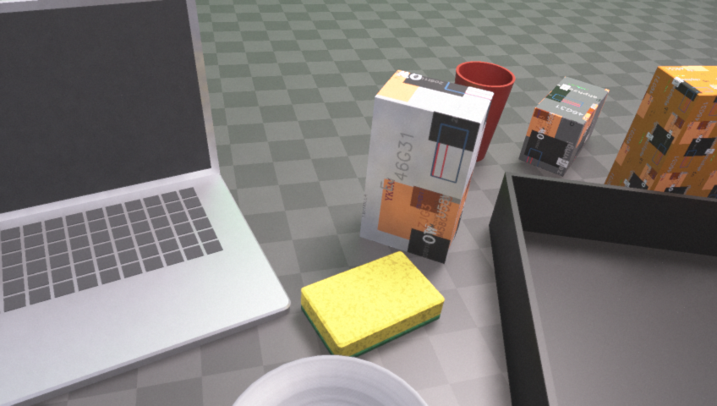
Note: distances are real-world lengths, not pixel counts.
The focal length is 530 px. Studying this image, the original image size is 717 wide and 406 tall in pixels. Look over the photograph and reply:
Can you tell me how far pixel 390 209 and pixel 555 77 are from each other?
0.570m

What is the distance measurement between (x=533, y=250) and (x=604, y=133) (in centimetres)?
33.0

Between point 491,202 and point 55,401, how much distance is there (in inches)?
18.95

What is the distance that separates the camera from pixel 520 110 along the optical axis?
0.834m

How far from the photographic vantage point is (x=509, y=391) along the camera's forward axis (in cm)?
43.8

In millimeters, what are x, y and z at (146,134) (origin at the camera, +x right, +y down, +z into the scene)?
(-224, -72, 560)

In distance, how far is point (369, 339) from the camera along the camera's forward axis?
444mm

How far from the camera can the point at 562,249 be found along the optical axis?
577 mm

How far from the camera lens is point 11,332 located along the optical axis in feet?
1.409

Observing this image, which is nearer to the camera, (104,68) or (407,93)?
(407,93)

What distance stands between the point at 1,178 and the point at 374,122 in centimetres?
36.5

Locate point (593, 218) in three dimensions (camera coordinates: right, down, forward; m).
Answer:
(0.256, 0.017, 0.576)

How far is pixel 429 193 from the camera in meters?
0.505

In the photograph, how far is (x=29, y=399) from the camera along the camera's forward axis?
1.278 feet

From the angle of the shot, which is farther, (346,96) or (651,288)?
(346,96)

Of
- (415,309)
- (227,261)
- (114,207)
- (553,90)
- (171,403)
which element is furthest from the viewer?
(553,90)

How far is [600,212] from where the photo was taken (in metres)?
0.570

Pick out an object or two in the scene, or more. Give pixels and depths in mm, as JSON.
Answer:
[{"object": "box", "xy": [672, 135], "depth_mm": 539}, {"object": "sponge", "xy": [370, 305], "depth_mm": 462}]
